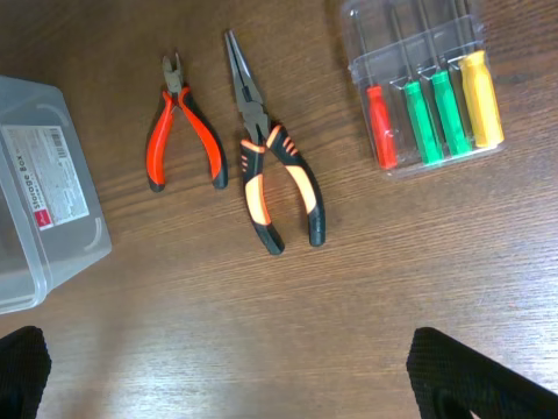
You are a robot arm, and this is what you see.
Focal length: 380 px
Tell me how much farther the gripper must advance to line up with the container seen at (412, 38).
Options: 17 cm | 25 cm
17 cm
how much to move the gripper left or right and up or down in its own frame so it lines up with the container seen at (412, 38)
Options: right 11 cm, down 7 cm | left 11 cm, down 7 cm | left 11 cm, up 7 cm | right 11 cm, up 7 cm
right 11 cm, up 7 cm
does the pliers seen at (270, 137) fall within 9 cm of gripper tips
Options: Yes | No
No
